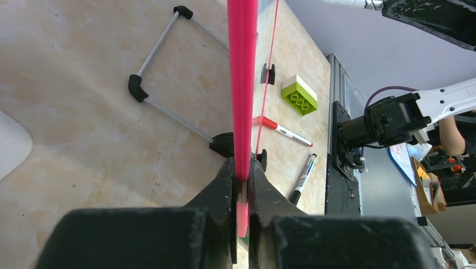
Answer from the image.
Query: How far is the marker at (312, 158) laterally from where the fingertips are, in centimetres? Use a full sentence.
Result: To line the gripper up with the marker at (312, 158), it needs to move 11.9 centimetres right.
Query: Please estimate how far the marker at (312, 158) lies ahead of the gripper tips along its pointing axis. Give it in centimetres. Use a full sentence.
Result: Measured along the approach axis, the fingertips are short of the marker at (312, 158) by 15.1 centimetres.
